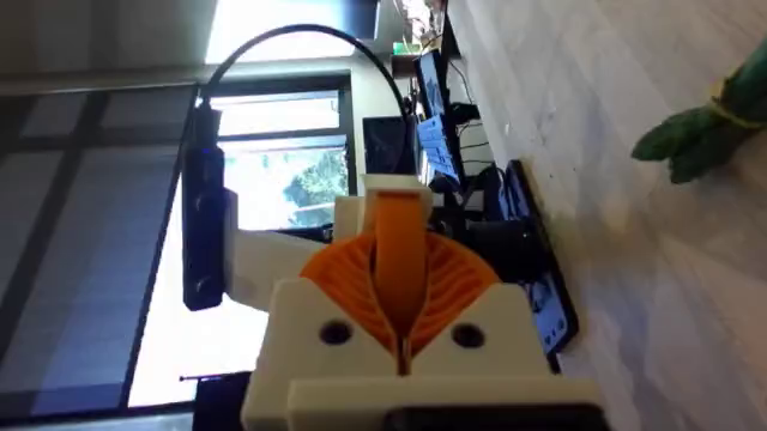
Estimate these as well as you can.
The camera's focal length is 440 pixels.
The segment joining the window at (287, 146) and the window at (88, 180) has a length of 126cm.
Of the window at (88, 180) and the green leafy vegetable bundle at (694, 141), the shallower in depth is the green leafy vegetable bundle.
